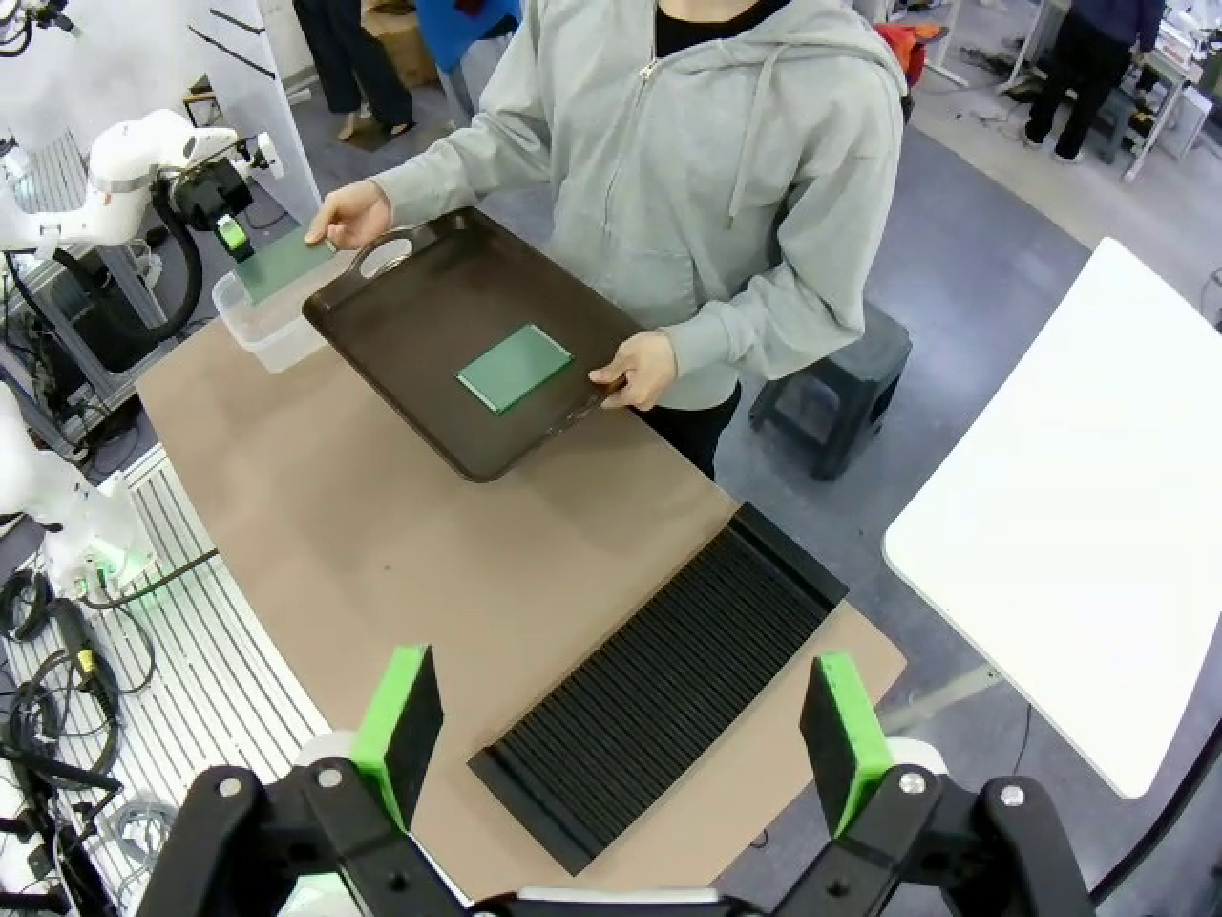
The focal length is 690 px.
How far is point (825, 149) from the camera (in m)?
0.66
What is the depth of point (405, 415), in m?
0.77
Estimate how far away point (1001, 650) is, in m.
0.83
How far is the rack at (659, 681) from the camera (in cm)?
83.8
